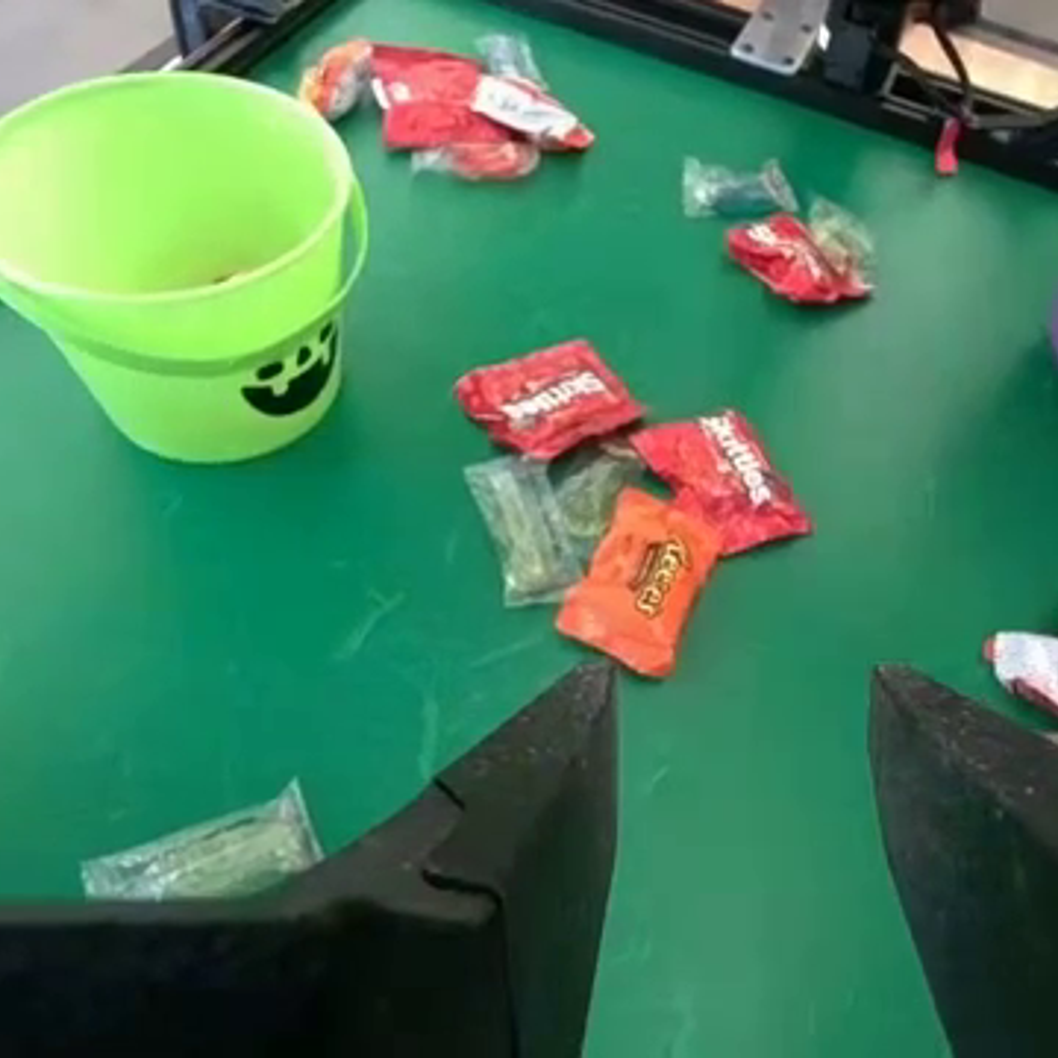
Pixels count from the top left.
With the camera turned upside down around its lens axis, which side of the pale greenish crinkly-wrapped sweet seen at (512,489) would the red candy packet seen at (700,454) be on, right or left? Left.
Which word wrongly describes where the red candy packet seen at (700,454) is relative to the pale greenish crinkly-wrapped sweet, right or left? Left.
